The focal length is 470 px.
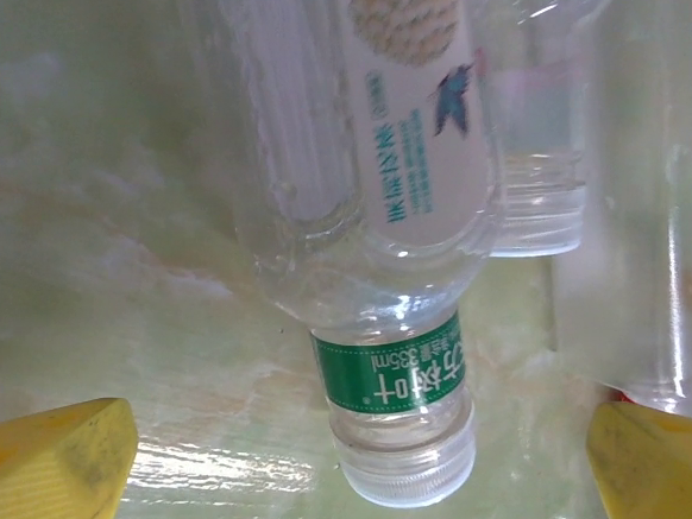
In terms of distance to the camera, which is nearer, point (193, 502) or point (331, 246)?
point (331, 246)

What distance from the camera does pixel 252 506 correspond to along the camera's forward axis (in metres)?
0.15

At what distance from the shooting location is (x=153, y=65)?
0.384 ft

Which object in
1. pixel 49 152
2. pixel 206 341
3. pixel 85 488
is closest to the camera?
pixel 85 488

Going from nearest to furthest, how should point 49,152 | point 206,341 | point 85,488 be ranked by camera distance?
point 85,488
point 49,152
point 206,341

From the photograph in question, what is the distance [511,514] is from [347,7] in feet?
0.72

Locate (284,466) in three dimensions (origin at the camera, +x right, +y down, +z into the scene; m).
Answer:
(-0.019, 0.066, 0.150)

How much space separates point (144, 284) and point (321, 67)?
7.6 centimetres

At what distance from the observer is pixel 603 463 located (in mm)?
91

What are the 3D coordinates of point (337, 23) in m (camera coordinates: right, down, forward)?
(-0.001, -0.040, 0.078)

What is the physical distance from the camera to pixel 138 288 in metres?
0.12

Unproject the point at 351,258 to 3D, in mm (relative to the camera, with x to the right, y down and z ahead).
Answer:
(1, 0, 90)

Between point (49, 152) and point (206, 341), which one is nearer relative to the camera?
point (49, 152)

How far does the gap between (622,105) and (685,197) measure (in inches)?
1.45

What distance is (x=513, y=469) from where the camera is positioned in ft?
0.68

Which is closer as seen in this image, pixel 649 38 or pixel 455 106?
pixel 455 106

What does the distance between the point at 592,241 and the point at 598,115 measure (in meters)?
0.05

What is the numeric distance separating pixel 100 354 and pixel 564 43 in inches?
5.78

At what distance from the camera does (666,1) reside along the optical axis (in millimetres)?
137

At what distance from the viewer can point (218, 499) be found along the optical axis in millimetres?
141

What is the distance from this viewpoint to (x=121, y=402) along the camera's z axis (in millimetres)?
90

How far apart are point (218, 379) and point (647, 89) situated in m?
0.16

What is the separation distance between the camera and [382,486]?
0.12 m
